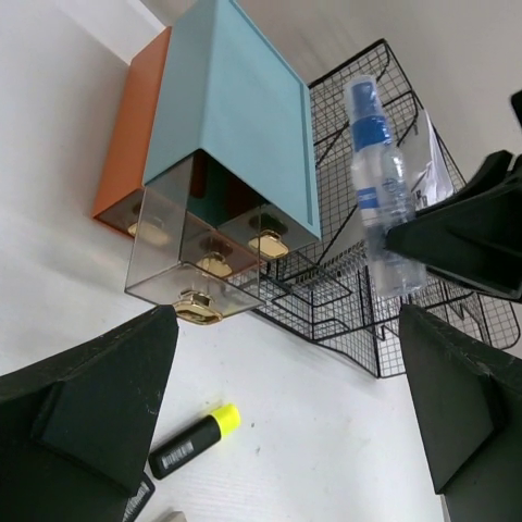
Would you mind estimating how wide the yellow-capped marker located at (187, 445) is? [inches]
Somewhere near 1.0 in.
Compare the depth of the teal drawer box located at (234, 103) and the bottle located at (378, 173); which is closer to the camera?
The bottle is the nearer one.
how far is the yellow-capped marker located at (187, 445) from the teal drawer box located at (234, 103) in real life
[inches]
It comes to 12.0 in.
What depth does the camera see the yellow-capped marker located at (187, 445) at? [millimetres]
Estimated at 375 mm.
